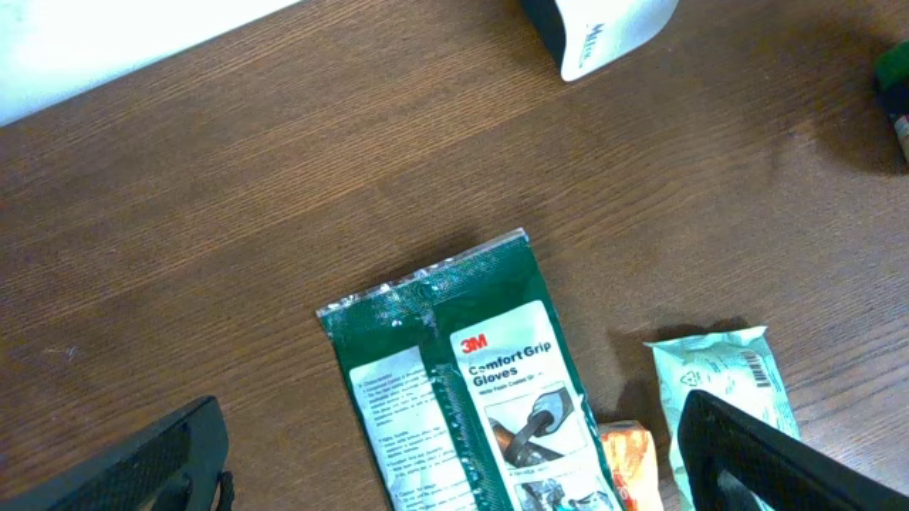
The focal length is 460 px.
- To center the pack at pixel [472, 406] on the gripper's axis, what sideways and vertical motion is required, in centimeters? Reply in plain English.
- Aligning the claw with the pack at pixel [472, 406] in the tool frame takes 1.0cm right and 12.6cm down.
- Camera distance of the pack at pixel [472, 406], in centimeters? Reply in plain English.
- In this image, the depth of the pack at pixel [472, 406] is roughly 27.1cm.
